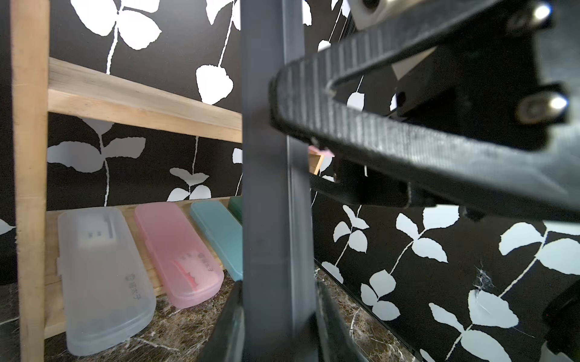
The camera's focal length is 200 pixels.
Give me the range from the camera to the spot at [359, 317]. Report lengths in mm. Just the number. 630
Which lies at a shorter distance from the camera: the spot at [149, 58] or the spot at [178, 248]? spot at [178, 248]
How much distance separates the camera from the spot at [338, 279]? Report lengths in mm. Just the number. 835
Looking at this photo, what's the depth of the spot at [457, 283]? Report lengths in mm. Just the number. 595
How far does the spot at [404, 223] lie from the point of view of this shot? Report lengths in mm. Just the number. 688
